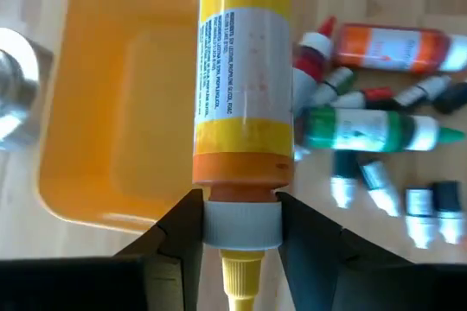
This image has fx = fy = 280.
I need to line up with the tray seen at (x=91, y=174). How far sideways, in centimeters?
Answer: 14 cm left
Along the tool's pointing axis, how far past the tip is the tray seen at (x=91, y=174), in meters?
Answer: 0.15 m
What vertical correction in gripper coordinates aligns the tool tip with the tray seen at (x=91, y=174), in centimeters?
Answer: 5 cm down
